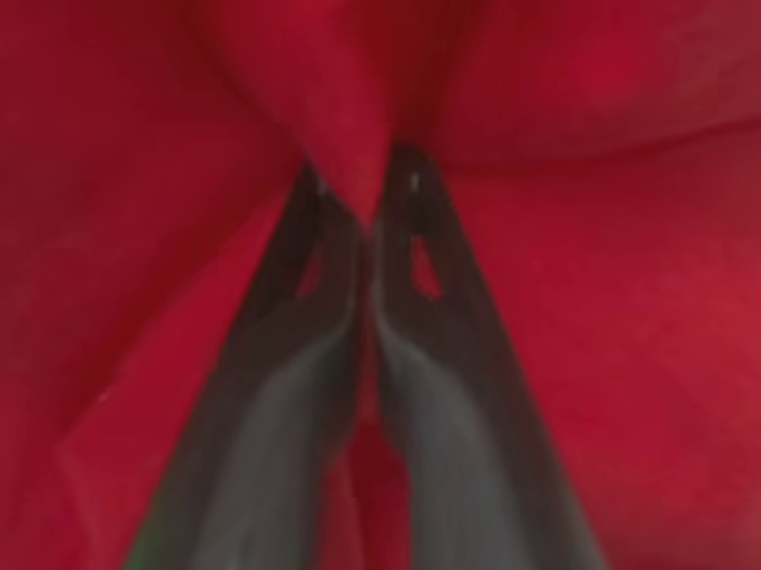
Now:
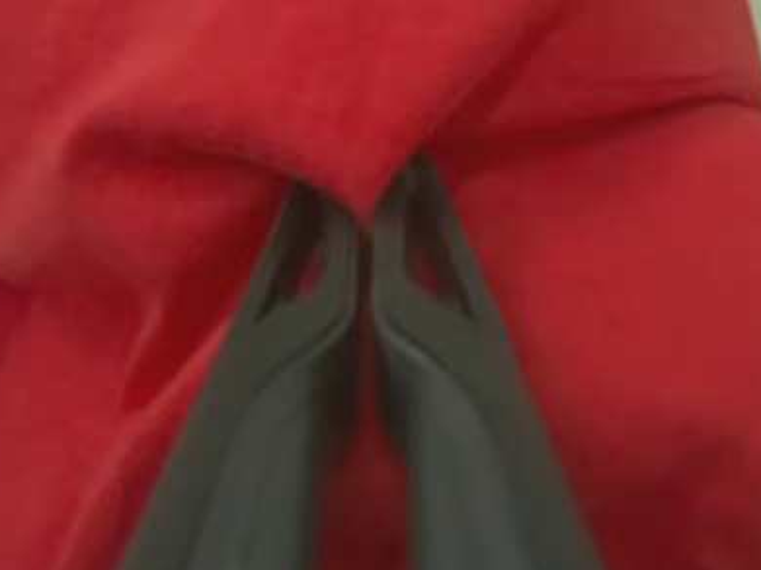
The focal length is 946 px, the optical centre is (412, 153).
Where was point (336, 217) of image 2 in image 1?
on the gripper
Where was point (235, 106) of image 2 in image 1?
moved
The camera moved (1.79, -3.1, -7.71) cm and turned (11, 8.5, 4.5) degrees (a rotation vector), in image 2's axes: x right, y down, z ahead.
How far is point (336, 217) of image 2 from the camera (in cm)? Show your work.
Match in image 1: it moves with the camera, so can't triangulate
Depth ≈ 9.5 cm
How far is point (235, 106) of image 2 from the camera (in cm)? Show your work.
Match in image 1: it moved, so can't triangulate
Depth ≈ 9.9 cm
